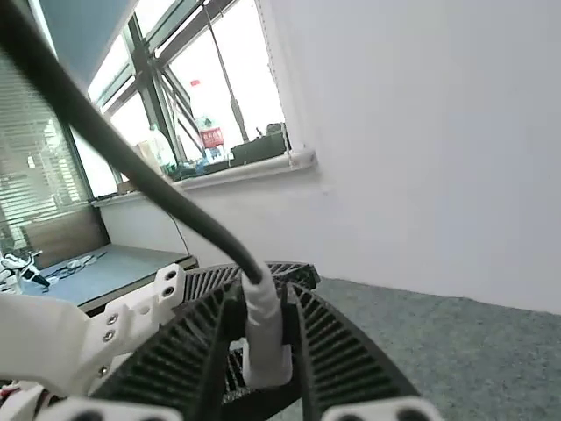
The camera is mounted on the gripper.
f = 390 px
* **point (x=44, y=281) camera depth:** 56.7 in.
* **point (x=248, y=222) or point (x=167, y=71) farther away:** Point (x=167, y=71).
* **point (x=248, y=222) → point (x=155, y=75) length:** 30.7 in.
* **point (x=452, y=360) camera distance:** 18.5 in.
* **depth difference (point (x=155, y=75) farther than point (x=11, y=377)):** 51.4 in.
